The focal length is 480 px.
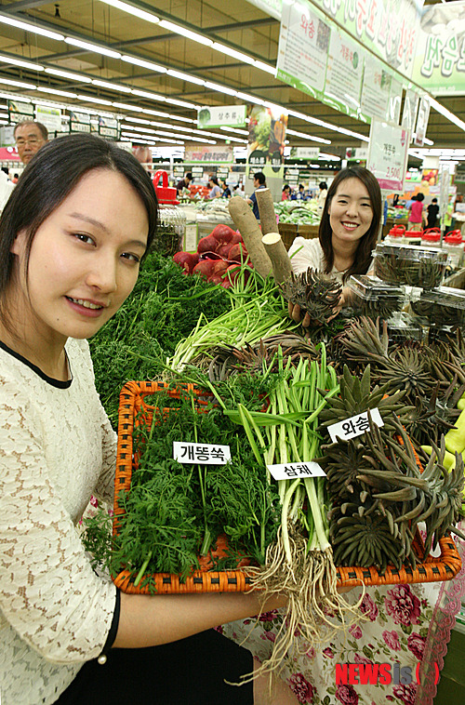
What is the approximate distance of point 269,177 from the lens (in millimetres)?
10148

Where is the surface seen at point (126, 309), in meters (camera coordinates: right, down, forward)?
(-0.44, -0.18, 2.02)

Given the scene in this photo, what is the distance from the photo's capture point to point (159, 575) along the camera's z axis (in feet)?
2.94

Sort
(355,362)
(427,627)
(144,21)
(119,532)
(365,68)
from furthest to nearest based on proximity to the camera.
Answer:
(144,21), (365,68), (355,362), (427,627), (119,532)

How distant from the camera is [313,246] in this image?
288cm

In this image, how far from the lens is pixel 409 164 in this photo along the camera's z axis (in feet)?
87.3

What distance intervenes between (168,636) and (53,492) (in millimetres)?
366

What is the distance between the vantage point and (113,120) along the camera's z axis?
12.0 m

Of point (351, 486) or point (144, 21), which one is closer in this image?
point (351, 486)

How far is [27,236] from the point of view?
3.00 ft

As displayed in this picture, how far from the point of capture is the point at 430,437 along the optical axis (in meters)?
1.25

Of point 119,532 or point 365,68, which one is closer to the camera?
point 119,532

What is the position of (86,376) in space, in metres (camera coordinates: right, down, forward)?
(-0.40, 0.07, 1.33)

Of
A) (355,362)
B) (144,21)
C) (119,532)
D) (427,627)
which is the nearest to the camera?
(119,532)

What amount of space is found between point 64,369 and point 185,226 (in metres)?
1.88

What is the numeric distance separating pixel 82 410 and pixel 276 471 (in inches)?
20.4

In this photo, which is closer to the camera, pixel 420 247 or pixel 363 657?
pixel 363 657

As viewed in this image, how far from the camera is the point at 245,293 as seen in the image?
6.63ft

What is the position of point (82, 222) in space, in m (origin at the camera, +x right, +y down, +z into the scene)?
(-0.28, -0.24, 0.89)

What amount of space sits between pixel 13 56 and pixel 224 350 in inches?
630

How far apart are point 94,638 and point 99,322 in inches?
23.7

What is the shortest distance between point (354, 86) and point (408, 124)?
5.62 feet

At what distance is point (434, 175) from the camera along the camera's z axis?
1250 centimetres
